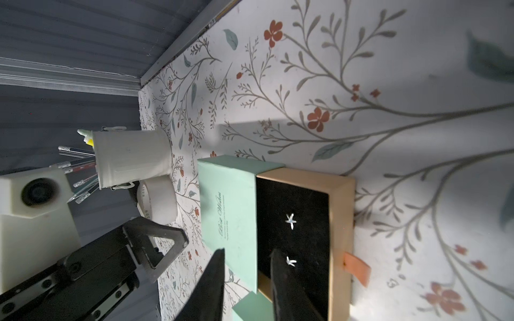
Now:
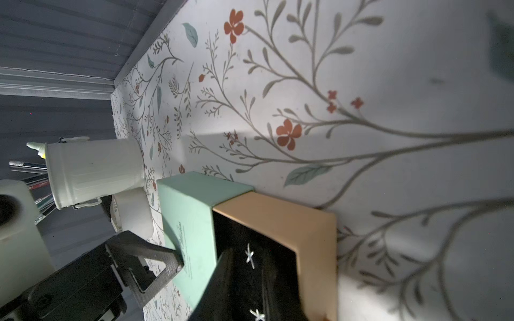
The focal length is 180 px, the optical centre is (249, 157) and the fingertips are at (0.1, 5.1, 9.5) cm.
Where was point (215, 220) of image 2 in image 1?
[258, 186]
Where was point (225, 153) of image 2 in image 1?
[258, 138]
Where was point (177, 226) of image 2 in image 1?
[216, 196]
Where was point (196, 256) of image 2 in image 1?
[234, 219]
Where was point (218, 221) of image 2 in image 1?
[259, 187]
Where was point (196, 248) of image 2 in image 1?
[236, 212]
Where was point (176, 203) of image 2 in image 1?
[218, 177]
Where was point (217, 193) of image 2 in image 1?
[257, 166]
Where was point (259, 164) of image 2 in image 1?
[290, 145]
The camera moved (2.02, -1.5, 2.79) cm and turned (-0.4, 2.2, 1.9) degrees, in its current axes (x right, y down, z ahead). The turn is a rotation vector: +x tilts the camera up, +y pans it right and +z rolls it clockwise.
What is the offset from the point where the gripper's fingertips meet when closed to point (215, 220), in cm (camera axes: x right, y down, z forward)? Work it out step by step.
Match in image 1: (258, 186)
Lens distortion: small
Without the rotation = (258, 186) rotated by (0.4, -2.2, -1.9) degrees = (252, 184)
Parallax in x = 252 - 215 = 37 px
Pixels from centre = 252 - 249 = 3 px
Depth = (focal length * move right - pixels from centre * move ahead) / parallax = (180 * 2.02 - 3 * 2.79) / 37 = (363.6 - 8.37) / 37 = 355.23 / 37 = 9.6 cm
Right of the camera ≈ -1.8 cm
Down from the camera ≈ 3.1 cm
Offset = (right, down, depth) - fingertips = (-1.8, 3.1, 9.6) - (0.1, 5.1, 9.5) = (-1.9, -2.0, 0.1) cm
If I closed now, would that point be between the fingertips? maybe
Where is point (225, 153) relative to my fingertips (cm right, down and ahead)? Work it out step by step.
Match in image 1: (258, 138)
Lens distortion: small
Without the rotation = (258, 138) rotated by (0.4, -2.2, -1.9) degrees = (250, 137)
Parallax in x = 250 - 225 = 25 px
Pixels from centre = 250 - 249 = 1 px
Depth = (focal length * move right - pixels from centre * move ahead) / parallax = (180 * 2.02 - 1 * 2.79) / 25 = (363.6 - 2.79) / 25 = 360.81 / 25 = 14.4 cm
Right of the camera = (x - centre x) * depth / focal length = (225 - 249) * 14.4 / 180 = -1.9 cm
Down from the camera = (y - centre y) * depth / focal length = (153 - 157) * 14.4 / 180 = -0.3 cm
Offset = (right, down, depth) - fingertips = (-1.9, -0.3, 14.4) - (0.1, 5.1, 9.5) = (-2.0, -5.4, 4.9) cm
If I closed now, would that point be between the fingertips? no
